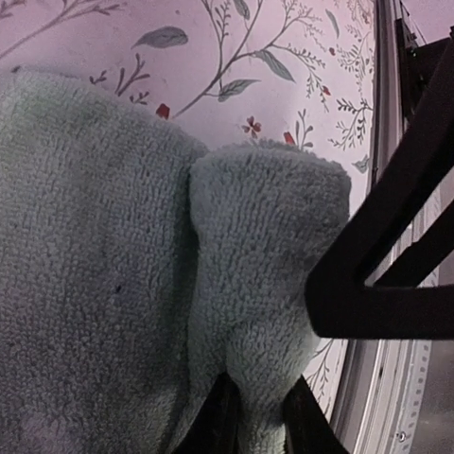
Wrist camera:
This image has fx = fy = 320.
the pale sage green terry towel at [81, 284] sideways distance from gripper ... left 4.6 centimeters
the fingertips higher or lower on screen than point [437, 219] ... lower
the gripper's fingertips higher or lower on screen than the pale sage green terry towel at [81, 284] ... lower
